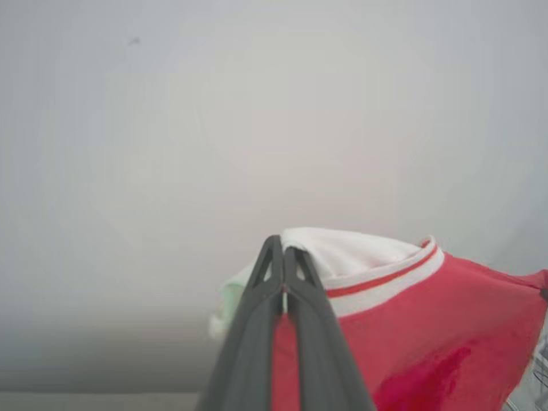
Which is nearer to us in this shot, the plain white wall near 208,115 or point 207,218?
Pretty sure it's the plain white wall near 208,115.
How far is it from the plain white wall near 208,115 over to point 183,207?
Best guess: 4.5 inches.
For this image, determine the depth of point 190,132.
Its depth is about 11.6 inches.
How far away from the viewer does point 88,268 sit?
Depth: 14.0 inches.
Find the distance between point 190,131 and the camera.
Close to 11.5 inches.
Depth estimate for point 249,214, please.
Looks like 13.9 inches.
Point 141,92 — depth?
10.7 inches or so.
